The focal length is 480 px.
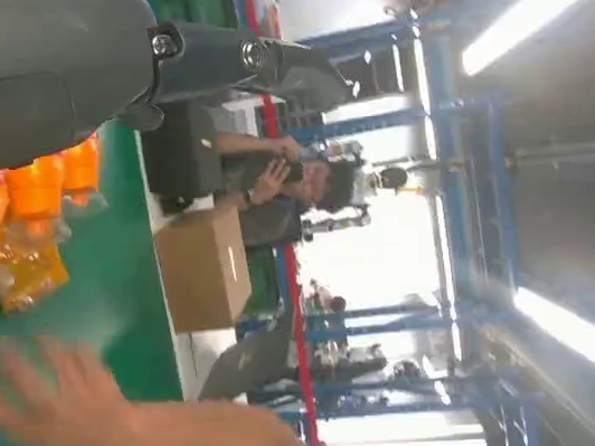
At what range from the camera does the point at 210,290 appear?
89.8 centimetres

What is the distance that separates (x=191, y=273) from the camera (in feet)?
2.923

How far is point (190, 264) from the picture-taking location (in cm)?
88.9

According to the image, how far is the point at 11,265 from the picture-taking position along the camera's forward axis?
0.449 metres
